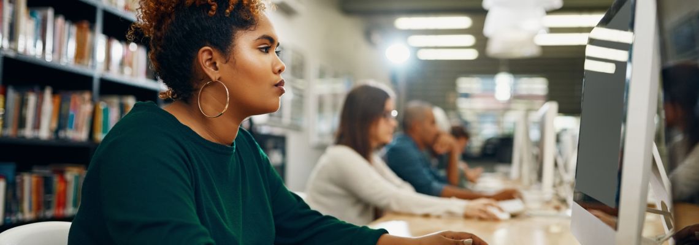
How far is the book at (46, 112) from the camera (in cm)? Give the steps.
Edges: (49, 86), (44, 139)
Real span ≈ 21.9 cm
Span in pixels = √((49 - 44)² + (139 - 86)²) = 53 px
Focal length ≈ 580 px
Depth = focal length · real span / span in pixels = 580 · 21.9 / 53 = 239.7 cm
